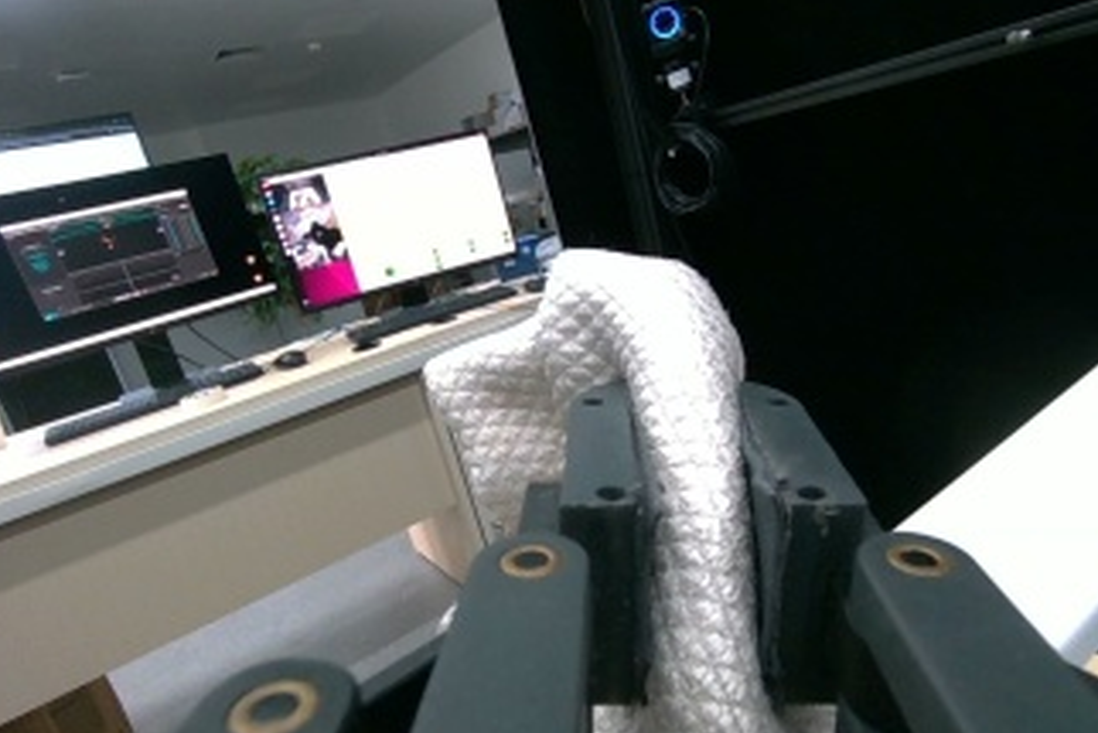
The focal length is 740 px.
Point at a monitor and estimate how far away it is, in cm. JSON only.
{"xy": [387, 216], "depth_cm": 193.9}
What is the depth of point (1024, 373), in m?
1.15
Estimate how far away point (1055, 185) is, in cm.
102.0
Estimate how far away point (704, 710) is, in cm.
8.0
